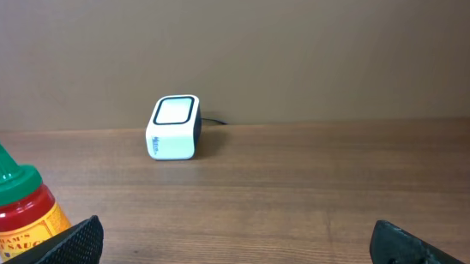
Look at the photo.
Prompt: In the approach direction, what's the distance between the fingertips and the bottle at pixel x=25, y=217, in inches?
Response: 3.4 inches

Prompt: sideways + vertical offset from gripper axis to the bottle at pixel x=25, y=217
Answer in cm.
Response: left by 15.7 centimetres, down by 7.1 centimetres

